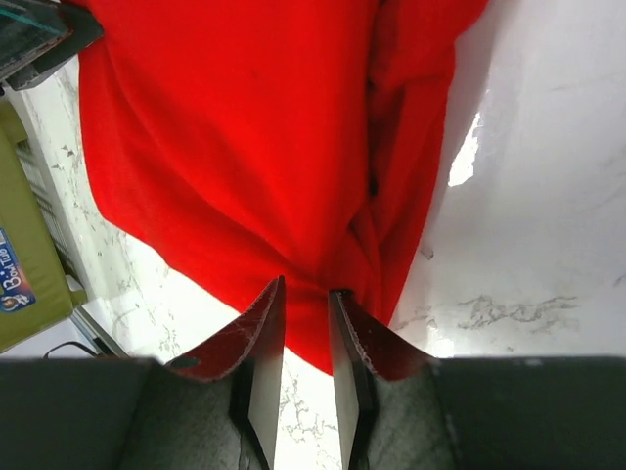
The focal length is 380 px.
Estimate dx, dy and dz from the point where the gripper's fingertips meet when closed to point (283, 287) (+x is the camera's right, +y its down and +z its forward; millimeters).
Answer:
(-9, -1, 1)

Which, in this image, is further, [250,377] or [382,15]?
[382,15]

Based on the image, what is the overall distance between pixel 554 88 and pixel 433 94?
30 millimetres

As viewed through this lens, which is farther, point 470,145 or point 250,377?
point 470,145

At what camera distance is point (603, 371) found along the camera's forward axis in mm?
33

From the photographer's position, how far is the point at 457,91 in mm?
110

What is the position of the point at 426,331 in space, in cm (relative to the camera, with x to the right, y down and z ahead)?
(4.5, 3.7, 15.0)

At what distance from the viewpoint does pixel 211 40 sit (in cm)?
15.9

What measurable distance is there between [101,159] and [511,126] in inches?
10.22

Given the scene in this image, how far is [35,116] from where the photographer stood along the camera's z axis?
439mm

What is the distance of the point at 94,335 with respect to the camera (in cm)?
66.8

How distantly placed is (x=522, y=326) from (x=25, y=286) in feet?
2.048

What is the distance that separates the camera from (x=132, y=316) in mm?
458

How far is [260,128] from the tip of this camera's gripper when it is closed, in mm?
66

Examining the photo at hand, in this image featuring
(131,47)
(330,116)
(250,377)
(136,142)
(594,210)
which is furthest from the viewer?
(136,142)

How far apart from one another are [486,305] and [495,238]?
0.025 meters

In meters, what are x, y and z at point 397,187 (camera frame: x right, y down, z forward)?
(0.028, -0.016, 0.125)

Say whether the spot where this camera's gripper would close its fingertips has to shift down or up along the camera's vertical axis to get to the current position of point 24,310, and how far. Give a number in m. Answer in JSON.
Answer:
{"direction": "down", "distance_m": 0.086}

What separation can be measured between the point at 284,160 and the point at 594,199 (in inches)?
3.86

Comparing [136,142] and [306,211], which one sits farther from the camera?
[136,142]

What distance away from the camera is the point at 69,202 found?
469mm

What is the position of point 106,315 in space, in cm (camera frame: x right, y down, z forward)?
(-30.2, 11.7, 55.9)

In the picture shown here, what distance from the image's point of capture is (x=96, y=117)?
25.6 centimetres

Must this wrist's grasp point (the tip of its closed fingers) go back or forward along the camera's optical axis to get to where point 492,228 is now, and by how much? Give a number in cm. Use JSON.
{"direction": "back", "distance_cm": 3.2}

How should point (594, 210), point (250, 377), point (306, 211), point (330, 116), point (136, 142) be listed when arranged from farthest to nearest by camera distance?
1. point (136, 142)
2. point (306, 211)
3. point (330, 116)
4. point (594, 210)
5. point (250, 377)

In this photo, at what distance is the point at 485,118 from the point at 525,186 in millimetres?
22

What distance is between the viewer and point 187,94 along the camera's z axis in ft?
0.600
